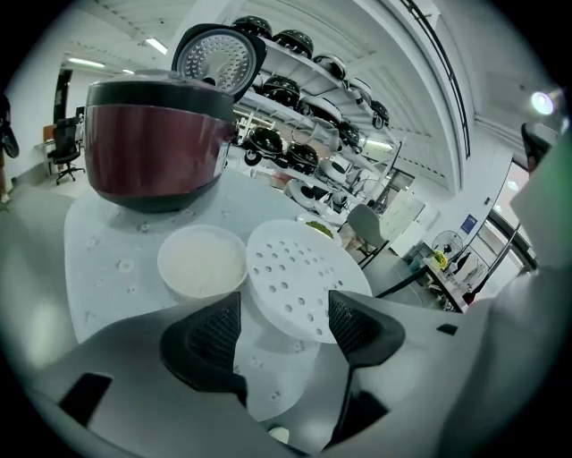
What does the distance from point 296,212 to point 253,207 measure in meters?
0.159

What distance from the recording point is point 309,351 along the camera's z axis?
0.150 m

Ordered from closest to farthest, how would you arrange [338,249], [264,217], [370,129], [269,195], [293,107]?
[338,249] → [264,217] → [269,195] → [293,107] → [370,129]

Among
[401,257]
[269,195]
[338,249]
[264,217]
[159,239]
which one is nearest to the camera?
[159,239]

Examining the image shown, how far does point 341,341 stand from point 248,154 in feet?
3.579

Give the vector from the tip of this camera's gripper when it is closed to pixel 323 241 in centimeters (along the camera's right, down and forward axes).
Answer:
(7.4, -2.6, 17.7)

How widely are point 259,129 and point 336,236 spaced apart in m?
1.157

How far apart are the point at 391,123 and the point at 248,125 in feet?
16.466

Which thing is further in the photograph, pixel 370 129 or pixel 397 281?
pixel 397 281

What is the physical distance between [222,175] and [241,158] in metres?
0.624

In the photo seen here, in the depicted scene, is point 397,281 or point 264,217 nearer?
point 264,217

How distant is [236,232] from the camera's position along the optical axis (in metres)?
0.266

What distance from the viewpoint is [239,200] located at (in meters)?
0.366

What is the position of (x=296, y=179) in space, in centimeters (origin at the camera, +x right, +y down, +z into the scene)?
(13.4, -60.2, 157.3)

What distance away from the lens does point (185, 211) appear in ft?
0.793

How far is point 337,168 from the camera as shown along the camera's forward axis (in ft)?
4.299

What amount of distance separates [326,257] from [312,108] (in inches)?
46.13

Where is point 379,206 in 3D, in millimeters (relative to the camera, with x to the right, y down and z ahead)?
(3738, -914, 4710)

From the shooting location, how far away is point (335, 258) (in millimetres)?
275

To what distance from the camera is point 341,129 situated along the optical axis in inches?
39.66

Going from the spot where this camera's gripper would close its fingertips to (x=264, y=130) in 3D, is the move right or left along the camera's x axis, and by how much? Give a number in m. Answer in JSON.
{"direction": "left", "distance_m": 0.189}

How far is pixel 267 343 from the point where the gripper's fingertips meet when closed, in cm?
10.2

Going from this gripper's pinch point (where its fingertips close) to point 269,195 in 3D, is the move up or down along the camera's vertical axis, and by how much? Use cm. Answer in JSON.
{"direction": "up", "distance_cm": 17.6}

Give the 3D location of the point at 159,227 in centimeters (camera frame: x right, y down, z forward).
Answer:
(-21.7, -0.3, 18.5)

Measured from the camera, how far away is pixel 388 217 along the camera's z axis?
12.203 feet

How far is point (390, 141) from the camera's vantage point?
3.956 feet

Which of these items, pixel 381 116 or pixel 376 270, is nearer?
pixel 381 116
